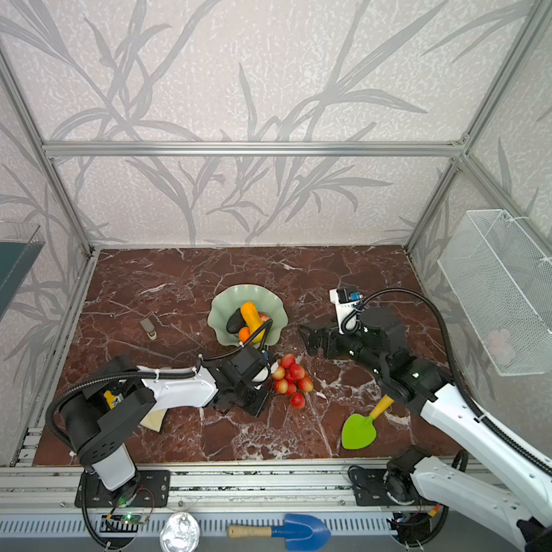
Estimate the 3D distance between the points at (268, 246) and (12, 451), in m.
0.97
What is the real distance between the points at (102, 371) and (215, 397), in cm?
23.6
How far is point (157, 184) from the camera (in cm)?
108.2
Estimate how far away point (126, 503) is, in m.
0.72
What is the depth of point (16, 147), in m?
0.88
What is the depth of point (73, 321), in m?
1.06
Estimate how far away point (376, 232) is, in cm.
125.1
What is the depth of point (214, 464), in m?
0.80
